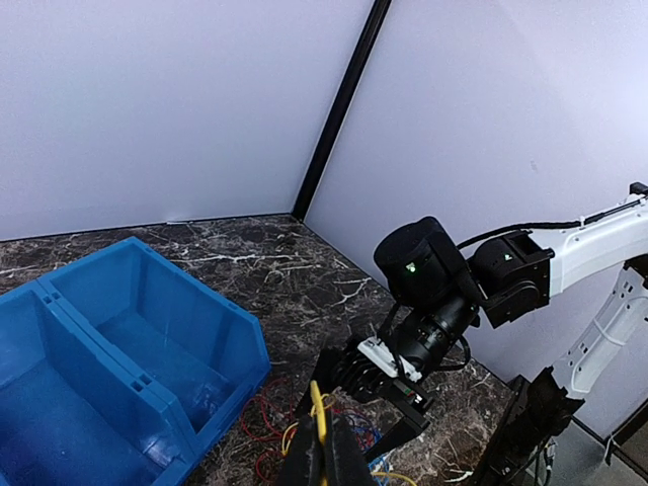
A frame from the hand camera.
Operator: Can you tell me which is farther away, the spot at pixel (19, 193) or the spot at pixel (180, 217)? Answer in a sentence.
Robot: Comparing how far the spot at pixel (19, 193) and the spot at pixel (180, 217) are from the camera, the farther is the spot at pixel (180, 217).
Operator: Can you tell me which is farther away, the spot at pixel (397, 287) or the spot at pixel (127, 353)? Answer in a sentence.
Robot: Comparing how far the spot at pixel (397, 287) and the spot at pixel (127, 353) are from the camera, the farther is the spot at pixel (127, 353).
Operator: Can you tell me which is farther away, the spot at pixel (470, 81) or the spot at pixel (336, 199)? Answer in a sentence.
Robot: Comparing how far the spot at pixel (470, 81) and the spot at pixel (336, 199) are from the camera, the farther is the spot at pixel (336, 199).
